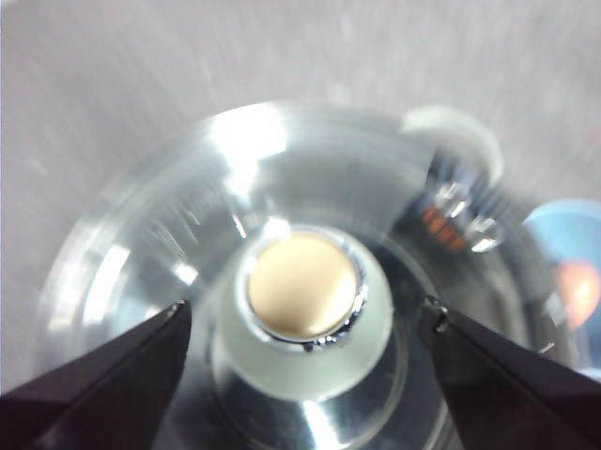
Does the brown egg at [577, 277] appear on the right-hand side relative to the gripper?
Yep
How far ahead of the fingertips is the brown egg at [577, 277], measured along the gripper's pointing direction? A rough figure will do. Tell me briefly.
16 centimetres in the pointing direction.
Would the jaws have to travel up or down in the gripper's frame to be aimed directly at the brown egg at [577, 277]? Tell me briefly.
It's down.
